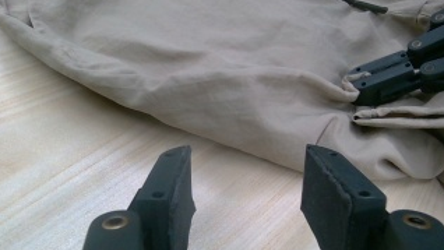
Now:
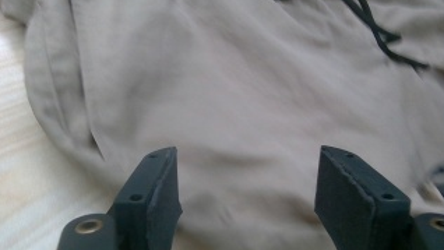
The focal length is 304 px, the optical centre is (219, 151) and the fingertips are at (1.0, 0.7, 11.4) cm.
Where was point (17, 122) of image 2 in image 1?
[3, 92]
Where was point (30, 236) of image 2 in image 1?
[20, 202]
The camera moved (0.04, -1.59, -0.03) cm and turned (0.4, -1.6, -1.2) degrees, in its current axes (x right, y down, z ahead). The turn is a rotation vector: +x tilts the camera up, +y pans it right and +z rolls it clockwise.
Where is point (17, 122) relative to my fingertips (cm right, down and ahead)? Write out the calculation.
Same point in image 1: (3, 92)
Lens distortion: small
With the camera's turn undone = (3, 92) rotated by (-0.4, 1.6, 1.2) degrees = (17, 91)
Shift in y = 91 − 122 = -31 px
Pixels from centre = 91 − 151 = -60 px
Depth = (focal length × move down − pixels from centre × move ahead) / shift = (304 × (-1.59) − (-60) × (-0.03)) / (-31) = (-483.36 − 1.8) / (-31) = -485.16 / (-31) = 15.7 cm
Right of the camera = (x − centre x) × depth / focal length = (17 − 219) × 15.7 / 304 = -10.4 cm
Down from the camera = (y − centre y) × depth / focal length = (122 − 151) × 15.7 / 304 = -1.5 cm
From the fingertips = (right, down, depth) − fingertips = (-10.4, -1.5, 15.7) − (1.0, 0.7, 11.4) = (-11.4, -2.2, 4.3) cm
Would closing now pinch that exact spot? no
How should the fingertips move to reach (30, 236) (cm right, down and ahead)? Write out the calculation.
Same point in image 1: (20, 202)
Lens distortion: small
With the camera's turn undone = (20, 202) rotated by (-0.4, 1.6, 1.2) degrees = (31, 199)
Shift in y = 199 − 236 = -37 px
Pixels from centre = 199 − 151 = 48 px
Depth = (focal length × move down − pixels from centre × move ahead) / shift = (304 × (-1.59) − 48 × (-0.03)) / (-37) = (-483.36 − (-1.44)) / (-37) = -481.92 / (-37) = 13.0 cm
Right of the camera = (x − centre x) × depth / focal length = (30 − 219) × 13.0 / 304 = -8.1 cm
Down from the camera = (y − centre y) × depth / focal length = (236 − 151) × 13.0 / 304 = 3.6 cm
From the fingertips = (right, down, depth) − fingertips = (-8.1, 3.6, 13.0) − (1.0, 0.7, 11.4) = (-9.1, 2.9, 1.6) cm
Would closing now pinch that exact spot? no
